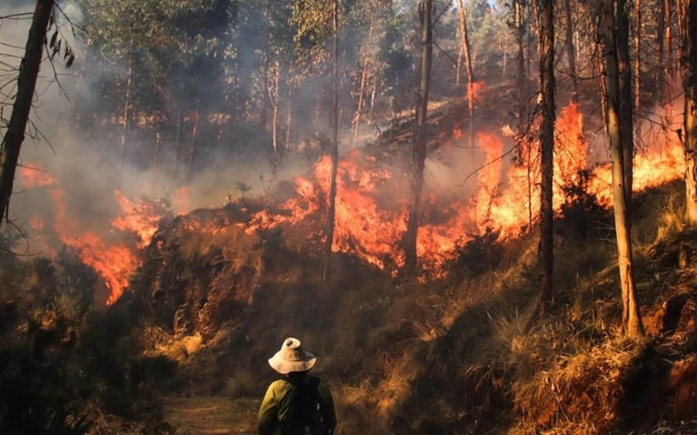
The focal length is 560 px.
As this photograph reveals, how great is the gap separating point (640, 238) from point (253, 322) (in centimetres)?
1171

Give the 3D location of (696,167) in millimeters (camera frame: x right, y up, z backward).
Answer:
(4936, 703, -7957)

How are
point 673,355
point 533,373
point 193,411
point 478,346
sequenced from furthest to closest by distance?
1. point 193,411
2. point 478,346
3. point 533,373
4. point 673,355

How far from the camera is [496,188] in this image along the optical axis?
663 inches

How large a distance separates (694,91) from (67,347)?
11175 millimetres

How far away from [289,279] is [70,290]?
6.92 meters

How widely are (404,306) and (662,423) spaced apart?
8.39 metres

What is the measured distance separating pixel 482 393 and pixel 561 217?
17.6ft

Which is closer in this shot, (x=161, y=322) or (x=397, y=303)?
(x=397, y=303)

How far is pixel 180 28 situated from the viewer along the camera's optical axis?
34.0 m

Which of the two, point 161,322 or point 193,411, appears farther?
point 161,322

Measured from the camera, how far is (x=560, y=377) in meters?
7.11

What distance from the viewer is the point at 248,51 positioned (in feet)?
131

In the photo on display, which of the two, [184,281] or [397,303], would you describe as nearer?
[397,303]

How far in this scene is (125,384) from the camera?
10.7 meters

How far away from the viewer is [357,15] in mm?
47031

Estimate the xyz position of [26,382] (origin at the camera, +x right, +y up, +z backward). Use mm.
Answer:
(-4004, -2045, -6980)

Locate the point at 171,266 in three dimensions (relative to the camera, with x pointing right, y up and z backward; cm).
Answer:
(-654, -181, -2078)

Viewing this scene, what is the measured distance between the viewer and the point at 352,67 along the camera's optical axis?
46562 millimetres

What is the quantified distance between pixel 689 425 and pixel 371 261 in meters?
12.8

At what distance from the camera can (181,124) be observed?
41656 millimetres

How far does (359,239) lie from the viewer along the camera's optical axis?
19078 mm

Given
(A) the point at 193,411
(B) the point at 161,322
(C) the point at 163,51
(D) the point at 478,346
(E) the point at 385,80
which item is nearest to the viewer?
(D) the point at 478,346
